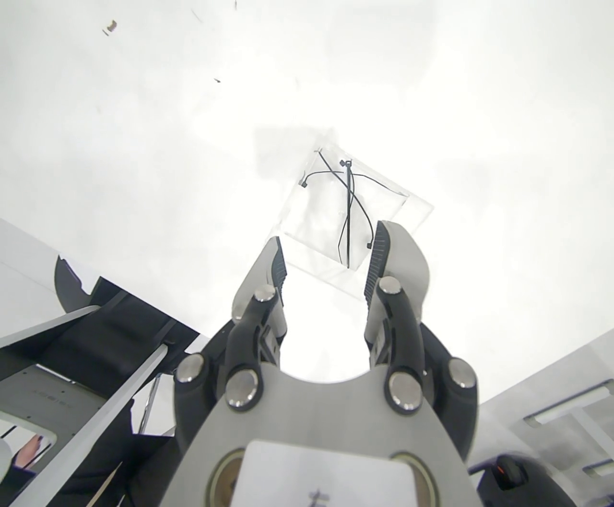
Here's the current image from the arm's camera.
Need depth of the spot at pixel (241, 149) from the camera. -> about 17.6 centimetres
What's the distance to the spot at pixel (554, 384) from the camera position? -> about 116.6 centimetres
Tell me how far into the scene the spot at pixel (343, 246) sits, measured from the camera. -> about 20.5 centimetres
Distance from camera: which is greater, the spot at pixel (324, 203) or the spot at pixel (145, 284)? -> the spot at pixel (145, 284)
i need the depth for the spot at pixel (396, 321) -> about 7.5 centimetres
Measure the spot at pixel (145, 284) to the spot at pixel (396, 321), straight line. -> about 26.5 centimetres
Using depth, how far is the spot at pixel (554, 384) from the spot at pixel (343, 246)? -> about 175.8 centimetres
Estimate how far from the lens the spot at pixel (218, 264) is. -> about 21.7 centimetres
